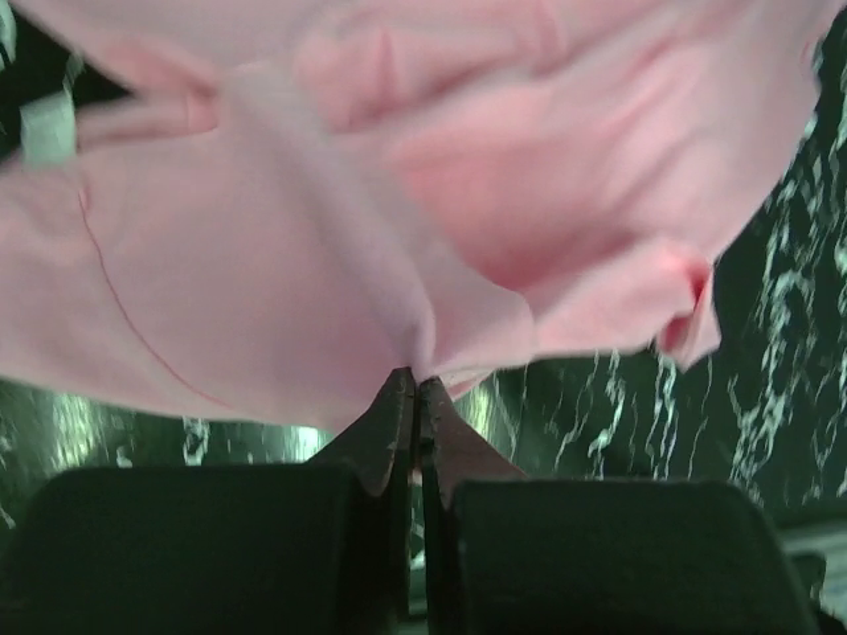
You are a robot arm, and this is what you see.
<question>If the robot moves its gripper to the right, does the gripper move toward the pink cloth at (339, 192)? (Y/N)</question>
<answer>N.</answer>
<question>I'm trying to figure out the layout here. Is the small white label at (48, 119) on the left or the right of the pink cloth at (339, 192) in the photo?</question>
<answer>Left.</answer>
